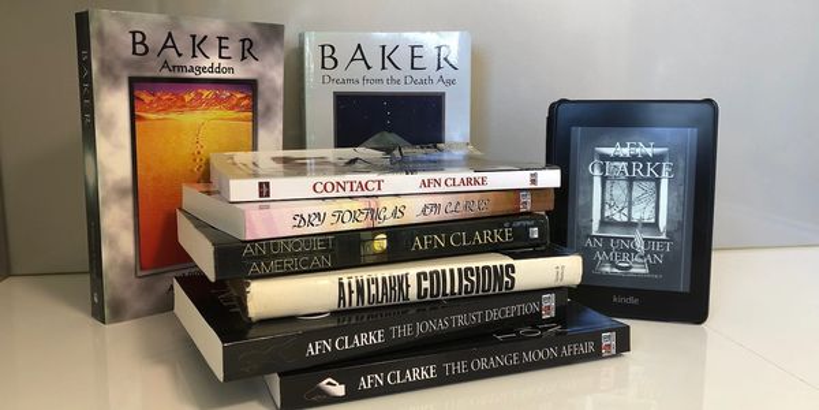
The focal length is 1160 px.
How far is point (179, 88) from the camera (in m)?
0.875
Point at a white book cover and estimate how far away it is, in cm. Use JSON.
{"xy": [371, 174], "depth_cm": 78.4}
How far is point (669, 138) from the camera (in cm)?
86.4
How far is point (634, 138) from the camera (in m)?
0.870
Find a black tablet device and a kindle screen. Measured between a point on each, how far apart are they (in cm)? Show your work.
Black tablet device: at (638, 204), depth ≈ 87.2 cm
Kindle screen: at (632, 205), depth ≈ 87.3 cm
Gap across the image ≈ 0.4 cm
Depth gap = 87.3 - 87.2 = 0.1 cm
Total distance = √(gap across the image² + depth gap²) = √(0.4² + 0.1²) = 0.4 cm
